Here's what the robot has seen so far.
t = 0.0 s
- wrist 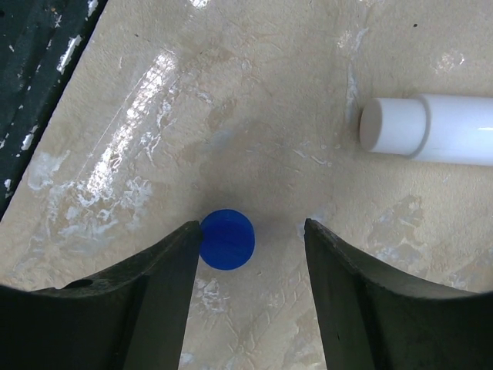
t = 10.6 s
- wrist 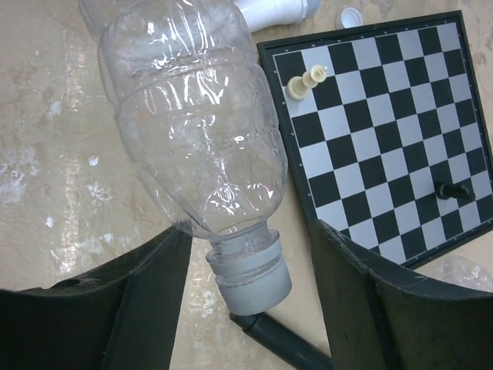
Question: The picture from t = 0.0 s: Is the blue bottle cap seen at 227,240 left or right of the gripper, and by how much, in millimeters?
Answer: left 11

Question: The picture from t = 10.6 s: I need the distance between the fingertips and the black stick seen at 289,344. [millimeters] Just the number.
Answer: 237

